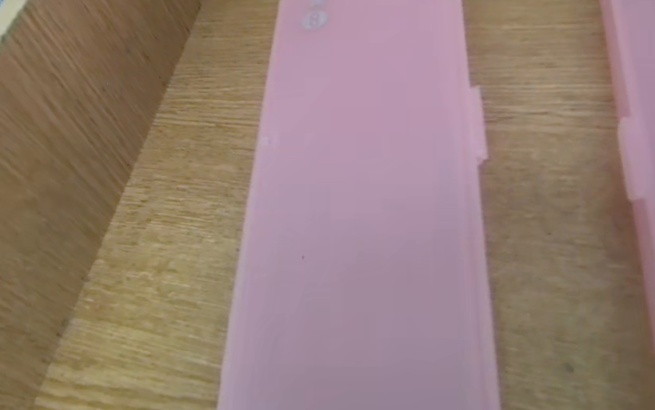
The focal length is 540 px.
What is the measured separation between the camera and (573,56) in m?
0.207

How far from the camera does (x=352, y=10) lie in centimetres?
21.8

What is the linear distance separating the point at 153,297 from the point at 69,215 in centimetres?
4.2

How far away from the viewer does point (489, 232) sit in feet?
0.588

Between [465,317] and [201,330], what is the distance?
0.086m

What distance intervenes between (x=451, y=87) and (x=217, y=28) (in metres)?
0.129

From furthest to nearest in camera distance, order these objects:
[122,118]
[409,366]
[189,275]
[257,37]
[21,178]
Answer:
[257,37] → [122,118] → [189,275] → [21,178] → [409,366]

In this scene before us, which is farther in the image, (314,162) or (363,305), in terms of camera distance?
(314,162)

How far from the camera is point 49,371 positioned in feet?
0.608

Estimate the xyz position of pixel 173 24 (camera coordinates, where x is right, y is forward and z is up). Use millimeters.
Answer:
(-75, 249, 81)

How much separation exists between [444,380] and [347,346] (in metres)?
0.027

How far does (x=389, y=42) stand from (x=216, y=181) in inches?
3.29

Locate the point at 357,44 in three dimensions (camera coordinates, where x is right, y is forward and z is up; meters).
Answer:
(0.011, 0.207, 0.058)

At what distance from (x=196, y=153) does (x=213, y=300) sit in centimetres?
6.4

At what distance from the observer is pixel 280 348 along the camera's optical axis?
0.157m

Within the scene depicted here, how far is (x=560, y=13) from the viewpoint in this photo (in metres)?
0.218

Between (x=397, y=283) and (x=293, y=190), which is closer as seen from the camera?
(x=397, y=283)

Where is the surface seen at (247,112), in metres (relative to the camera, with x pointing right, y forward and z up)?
(-0.035, 0.228, 0.037)

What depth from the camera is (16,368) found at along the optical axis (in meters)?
0.173

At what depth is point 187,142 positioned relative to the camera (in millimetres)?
225

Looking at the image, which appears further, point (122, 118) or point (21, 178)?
point (122, 118)

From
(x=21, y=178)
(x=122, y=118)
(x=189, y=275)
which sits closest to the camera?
(x=21, y=178)

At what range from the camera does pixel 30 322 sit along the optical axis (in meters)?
0.177
